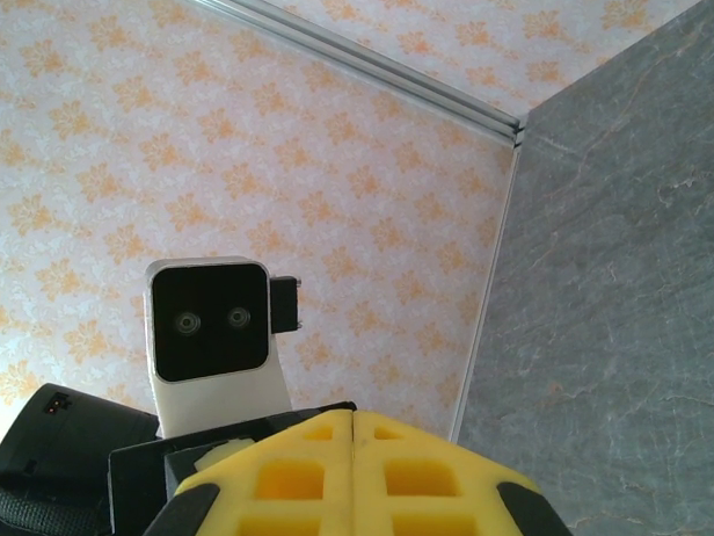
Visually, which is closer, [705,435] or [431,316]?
[705,435]

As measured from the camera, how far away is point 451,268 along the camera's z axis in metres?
0.782

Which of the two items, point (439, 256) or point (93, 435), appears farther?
point (439, 256)

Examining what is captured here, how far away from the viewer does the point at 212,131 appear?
2.255 ft

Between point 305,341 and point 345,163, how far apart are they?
0.970 feet

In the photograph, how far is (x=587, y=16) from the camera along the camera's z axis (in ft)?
1.813

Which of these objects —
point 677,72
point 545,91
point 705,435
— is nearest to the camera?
point 705,435

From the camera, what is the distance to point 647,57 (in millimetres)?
525

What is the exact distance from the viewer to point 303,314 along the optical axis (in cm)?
70.5

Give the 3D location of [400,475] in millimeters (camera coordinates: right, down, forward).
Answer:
(7, 33, 72)

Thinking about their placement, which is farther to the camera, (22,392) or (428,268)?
(428,268)

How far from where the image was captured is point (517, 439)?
21.09 inches

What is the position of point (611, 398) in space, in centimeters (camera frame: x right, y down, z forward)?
(24.4, 12.5, 43.3)

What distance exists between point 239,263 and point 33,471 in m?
0.129

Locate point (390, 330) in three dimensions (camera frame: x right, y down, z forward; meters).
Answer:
(0.054, 0.101, 0.743)

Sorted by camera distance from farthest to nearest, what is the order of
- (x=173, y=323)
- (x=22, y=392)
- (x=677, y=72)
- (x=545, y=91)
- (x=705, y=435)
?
1. (x=545, y=91)
2. (x=22, y=392)
3. (x=677, y=72)
4. (x=705, y=435)
5. (x=173, y=323)

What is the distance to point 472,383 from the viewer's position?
0.661 m

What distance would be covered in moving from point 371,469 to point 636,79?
2.044ft

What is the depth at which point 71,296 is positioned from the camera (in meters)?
0.615

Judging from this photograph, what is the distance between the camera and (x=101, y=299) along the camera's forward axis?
62.6 centimetres

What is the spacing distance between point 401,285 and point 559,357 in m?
0.296

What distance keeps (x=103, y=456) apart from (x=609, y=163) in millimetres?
568

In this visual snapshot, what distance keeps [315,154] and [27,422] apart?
596 millimetres
